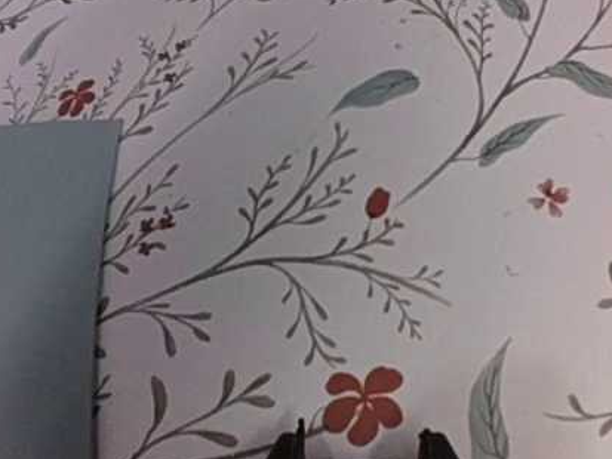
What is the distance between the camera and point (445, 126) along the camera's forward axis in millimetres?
130

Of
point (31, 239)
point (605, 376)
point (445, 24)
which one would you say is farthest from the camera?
point (445, 24)

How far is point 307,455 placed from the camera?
10.1 cm

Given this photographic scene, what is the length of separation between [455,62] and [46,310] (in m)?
0.131

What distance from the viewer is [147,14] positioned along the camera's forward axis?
15.8cm

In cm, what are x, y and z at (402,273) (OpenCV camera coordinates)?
(2.2, 1.0, 11.5)

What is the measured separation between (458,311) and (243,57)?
0.313 feet

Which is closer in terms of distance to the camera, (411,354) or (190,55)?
(411,354)

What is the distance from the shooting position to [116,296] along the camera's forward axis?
119mm

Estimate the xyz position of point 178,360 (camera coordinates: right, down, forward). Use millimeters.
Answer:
(-30, 30, 112)

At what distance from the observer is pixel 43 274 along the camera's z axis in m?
0.119

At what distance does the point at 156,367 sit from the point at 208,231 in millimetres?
35

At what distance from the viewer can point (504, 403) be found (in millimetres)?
101

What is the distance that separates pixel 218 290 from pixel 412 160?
0.191 ft

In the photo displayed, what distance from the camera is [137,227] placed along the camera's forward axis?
0.414 feet

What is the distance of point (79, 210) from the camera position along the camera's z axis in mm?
127

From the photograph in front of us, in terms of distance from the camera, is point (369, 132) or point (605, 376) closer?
point (605, 376)

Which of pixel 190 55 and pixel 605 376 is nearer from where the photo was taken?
pixel 605 376

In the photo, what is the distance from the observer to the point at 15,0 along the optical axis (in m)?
0.173

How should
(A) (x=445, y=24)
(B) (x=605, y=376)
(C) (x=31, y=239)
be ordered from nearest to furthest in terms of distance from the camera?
(B) (x=605, y=376) → (C) (x=31, y=239) → (A) (x=445, y=24)

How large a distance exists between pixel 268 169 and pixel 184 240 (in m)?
0.028

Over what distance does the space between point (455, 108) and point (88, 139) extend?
0.105 meters

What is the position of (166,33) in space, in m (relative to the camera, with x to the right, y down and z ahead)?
(-0.047, -0.063, 0.153)
